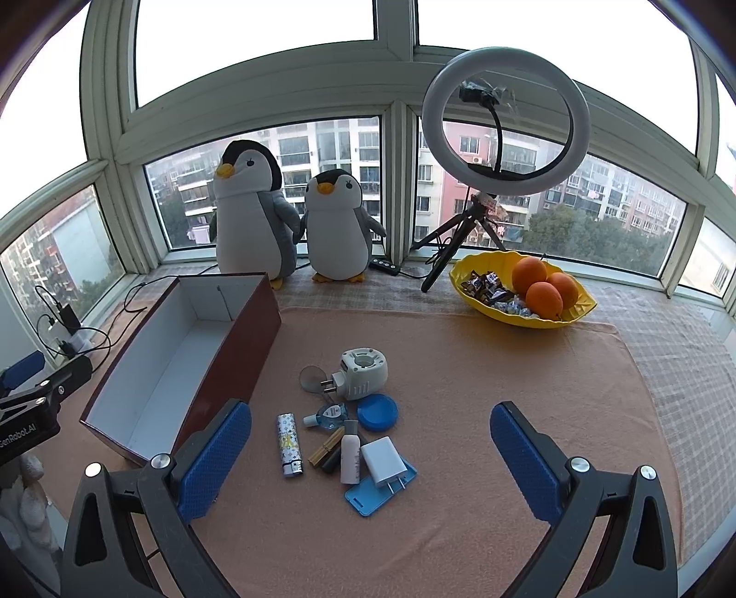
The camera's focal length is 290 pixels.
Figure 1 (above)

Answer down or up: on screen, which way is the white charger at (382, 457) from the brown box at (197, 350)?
Down.
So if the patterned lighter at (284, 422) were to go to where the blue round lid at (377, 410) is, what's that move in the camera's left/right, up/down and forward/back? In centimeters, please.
Right 11.3 centimetres, up 1.7 centimetres and forward 1.0 centimetres.
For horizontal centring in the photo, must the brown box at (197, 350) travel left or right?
Right.
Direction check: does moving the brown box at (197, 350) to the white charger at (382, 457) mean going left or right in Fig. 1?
Right.
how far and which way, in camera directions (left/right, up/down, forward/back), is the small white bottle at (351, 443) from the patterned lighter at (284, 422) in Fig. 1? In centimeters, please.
Right 8.5 centimetres, down 0.5 centimetres and back 4.0 centimetres.
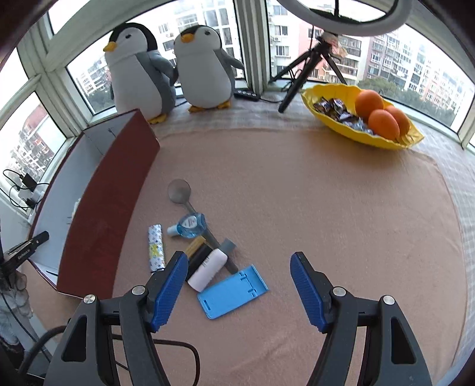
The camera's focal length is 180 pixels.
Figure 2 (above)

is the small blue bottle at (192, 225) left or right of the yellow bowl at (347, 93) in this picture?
Left.
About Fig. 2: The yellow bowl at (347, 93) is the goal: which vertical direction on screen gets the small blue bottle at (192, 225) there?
Up.
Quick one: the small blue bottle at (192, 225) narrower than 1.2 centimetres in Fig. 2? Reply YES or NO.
NO.
